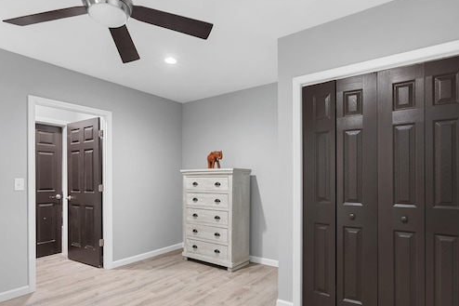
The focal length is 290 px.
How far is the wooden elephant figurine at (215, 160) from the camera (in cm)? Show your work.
Endpoints: (213, 151), (213, 168)
Real size: about 24.8 cm
Size in the image = 168 - 151 = 17 px
Distance from the camera = focal length * real size / size in the image = 290 * 24.8 / 17 = 423.1 cm
